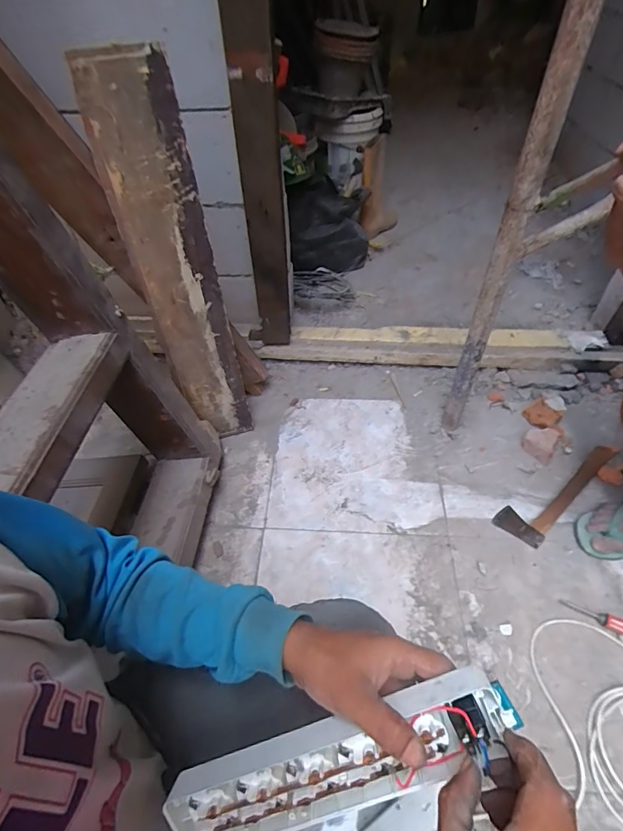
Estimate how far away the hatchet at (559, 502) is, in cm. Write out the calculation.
Edge pixels: (607, 446), (526, 544)
True size ≈ 29.2 cm
Size in pixels = √((607 − 526)² + (544 − 446)²) = 127 px
Focal length ≈ 420 px
Distance from the camera = focal length × true size ÷ size in pixels = 420 × 29.2 ÷ 127 = 96.6 cm
